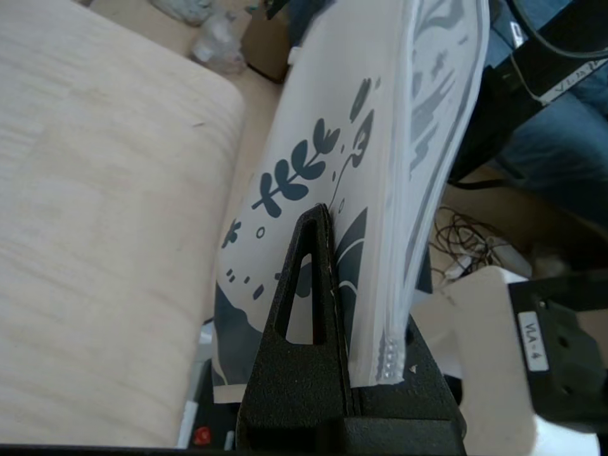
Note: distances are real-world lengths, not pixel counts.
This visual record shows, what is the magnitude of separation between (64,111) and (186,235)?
0.374ft

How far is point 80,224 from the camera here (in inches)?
9.22

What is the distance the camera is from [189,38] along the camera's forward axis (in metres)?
1.57

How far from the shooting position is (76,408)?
0.19 metres

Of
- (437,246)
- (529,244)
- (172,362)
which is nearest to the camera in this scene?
(172,362)

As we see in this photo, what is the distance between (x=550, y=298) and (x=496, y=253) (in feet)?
5.89

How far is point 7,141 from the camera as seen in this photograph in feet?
0.77

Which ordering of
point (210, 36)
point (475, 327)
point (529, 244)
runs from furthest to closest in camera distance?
1. point (529, 244)
2. point (210, 36)
3. point (475, 327)

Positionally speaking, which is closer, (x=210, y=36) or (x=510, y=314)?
(x=510, y=314)

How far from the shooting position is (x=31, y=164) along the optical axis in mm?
237

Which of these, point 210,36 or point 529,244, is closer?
point 210,36

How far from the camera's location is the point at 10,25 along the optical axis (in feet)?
0.91

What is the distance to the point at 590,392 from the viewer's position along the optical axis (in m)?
0.25

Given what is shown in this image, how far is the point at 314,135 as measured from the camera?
148 millimetres

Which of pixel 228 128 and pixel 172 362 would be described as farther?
pixel 228 128

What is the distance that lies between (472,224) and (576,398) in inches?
72.55

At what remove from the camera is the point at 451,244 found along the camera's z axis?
1797mm

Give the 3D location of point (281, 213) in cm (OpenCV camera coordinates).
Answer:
(-0.9, -0.5, 15.7)

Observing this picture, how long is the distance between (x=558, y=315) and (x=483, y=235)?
5.976 ft

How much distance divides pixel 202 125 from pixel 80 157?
9.9 centimetres

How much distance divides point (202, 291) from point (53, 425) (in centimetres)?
10.8

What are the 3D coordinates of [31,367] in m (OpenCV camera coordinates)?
(-0.129, 0.066, 0.188)

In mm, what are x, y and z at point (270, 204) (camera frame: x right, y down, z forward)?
(-13, -9, 163)
